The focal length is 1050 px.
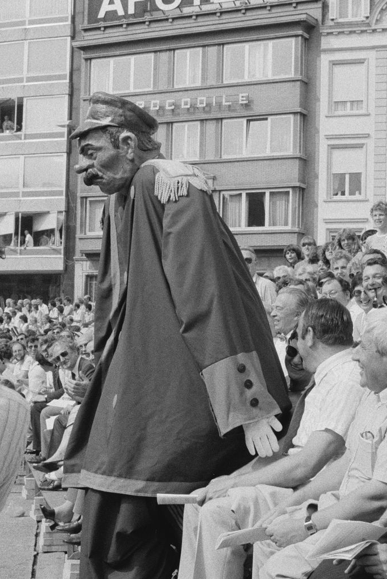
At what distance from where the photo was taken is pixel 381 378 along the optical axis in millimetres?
4498

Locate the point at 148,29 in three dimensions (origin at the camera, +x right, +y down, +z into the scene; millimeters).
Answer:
(-1751, -10140, 41090)

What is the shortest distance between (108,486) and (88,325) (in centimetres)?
1841

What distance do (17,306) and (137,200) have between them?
32.8 metres

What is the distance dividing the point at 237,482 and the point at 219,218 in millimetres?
1193

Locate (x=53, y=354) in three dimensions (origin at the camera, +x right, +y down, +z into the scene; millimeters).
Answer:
(-2127, 989, 16207)

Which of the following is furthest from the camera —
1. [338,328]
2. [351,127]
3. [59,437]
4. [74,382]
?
[351,127]

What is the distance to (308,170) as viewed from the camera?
3847 centimetres

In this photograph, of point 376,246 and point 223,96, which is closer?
point 376,246

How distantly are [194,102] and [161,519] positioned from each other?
36.3 m

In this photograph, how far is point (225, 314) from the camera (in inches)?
176

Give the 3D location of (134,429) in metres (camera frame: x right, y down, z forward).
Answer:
(-0.25, 0.61, 4.59)

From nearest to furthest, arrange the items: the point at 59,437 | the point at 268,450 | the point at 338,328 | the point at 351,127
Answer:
1. the point at 268,450
2. the point at 338,328
3. the point at 59,437
4. the point at 351,127

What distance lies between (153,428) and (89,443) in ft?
1.22

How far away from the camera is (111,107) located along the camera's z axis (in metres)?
5.12

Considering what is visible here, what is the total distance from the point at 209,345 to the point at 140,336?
38cm

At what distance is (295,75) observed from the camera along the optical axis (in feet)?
125

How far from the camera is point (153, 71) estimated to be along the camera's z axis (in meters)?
41.3

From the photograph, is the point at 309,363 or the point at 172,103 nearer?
the point at 309,363

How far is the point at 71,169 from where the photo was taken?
42.6 m

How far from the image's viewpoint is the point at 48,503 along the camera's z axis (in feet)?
32.2

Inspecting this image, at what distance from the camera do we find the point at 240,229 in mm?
38528

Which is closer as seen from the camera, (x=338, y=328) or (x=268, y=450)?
(x=268, y=450)
